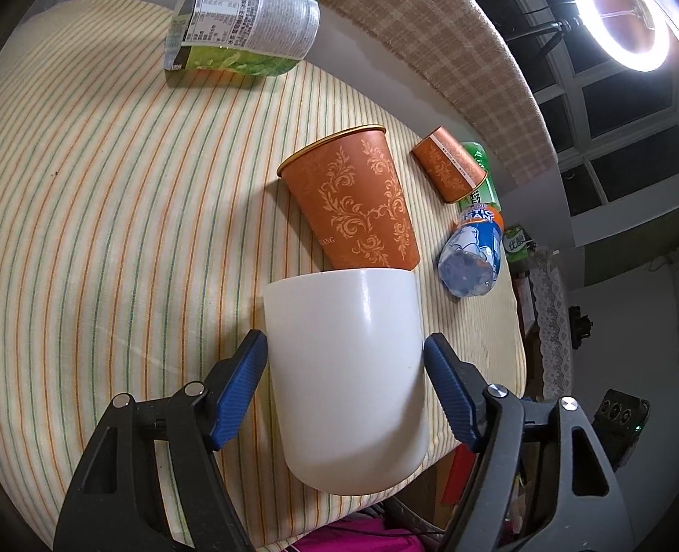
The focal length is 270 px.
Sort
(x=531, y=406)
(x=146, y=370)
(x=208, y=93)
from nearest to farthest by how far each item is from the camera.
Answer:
(x=531, y=406) < (x=146, y=370) < (x=208, y=93)

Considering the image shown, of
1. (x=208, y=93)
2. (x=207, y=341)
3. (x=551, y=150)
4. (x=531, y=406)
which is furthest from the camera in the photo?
(x=551, y=150)

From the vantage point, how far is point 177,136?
0.415 feet

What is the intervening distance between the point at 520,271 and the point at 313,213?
1.037m

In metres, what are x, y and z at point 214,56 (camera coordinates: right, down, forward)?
(-0.081, -0.139, 0.116)

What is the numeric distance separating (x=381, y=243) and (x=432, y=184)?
0.768 feet

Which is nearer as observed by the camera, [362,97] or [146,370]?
[146,370]

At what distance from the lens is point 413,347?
10.4cm

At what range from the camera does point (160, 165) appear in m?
0.118

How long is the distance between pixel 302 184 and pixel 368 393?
0.108 meters

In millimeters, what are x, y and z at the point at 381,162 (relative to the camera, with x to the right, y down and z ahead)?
(23, -61, 135)

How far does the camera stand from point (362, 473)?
0.278 feet

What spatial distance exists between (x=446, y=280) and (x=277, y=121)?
22.0 cm

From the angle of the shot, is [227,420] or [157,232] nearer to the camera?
[227,420]

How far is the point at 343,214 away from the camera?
13.9cm

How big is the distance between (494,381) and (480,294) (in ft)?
0.582

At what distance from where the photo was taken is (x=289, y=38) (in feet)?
0.416

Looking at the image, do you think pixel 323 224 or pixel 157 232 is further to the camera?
pixel 323 224

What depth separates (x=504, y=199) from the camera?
61.3cm

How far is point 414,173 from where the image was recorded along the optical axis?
0.301 metres

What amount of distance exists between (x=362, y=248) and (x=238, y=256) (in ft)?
0.223

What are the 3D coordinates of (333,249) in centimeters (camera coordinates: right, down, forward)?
(-0.3, -1.5, 15.3)

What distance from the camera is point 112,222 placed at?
96 mm
